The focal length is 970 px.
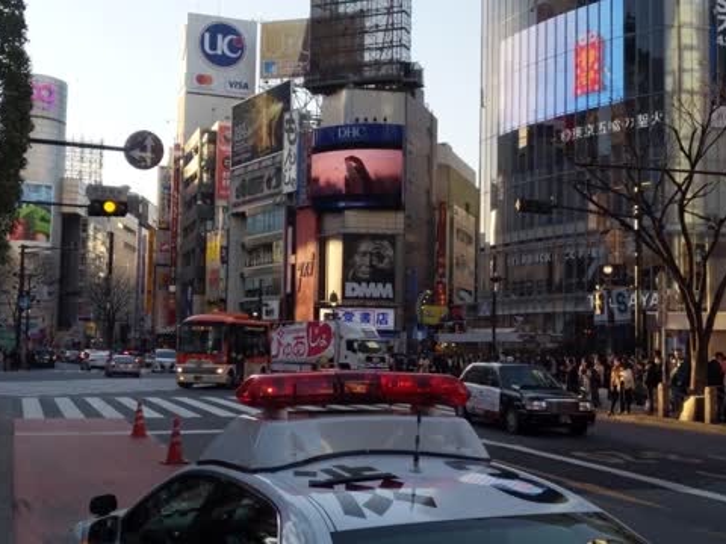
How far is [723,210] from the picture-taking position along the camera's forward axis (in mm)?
56869

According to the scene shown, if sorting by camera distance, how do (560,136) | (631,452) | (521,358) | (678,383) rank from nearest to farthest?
(631,452), (678,383), (521,358), (560,136)

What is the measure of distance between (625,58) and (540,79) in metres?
7.26

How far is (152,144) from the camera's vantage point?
58.6 feet

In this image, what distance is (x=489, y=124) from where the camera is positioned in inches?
2793

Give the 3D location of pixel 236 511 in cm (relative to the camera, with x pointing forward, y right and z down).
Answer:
(373, -48, 92)

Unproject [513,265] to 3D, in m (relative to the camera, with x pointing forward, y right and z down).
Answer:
(68.44, 10.58, -0.48)

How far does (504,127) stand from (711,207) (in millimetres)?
17207

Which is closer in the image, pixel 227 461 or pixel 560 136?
pixel 227 461

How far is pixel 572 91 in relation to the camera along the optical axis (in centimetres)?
6226

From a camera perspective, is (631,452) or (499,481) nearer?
(499,481)

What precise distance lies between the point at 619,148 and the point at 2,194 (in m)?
47.4

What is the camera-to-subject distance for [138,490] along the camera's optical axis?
40.5 feet

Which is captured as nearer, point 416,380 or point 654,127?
point 416,380

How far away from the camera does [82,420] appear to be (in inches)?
903

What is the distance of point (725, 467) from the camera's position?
15.5 metres

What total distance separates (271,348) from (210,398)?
9.94 m

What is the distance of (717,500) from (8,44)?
39.4 ft

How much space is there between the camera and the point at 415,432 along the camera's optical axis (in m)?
4.44

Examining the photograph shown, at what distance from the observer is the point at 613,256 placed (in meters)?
49.8

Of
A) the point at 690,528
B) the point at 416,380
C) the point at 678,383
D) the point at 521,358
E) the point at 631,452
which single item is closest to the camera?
the point at 416,380

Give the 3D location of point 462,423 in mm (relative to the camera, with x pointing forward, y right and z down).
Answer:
(4634, 472, 723)

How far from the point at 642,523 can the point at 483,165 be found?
206 feet
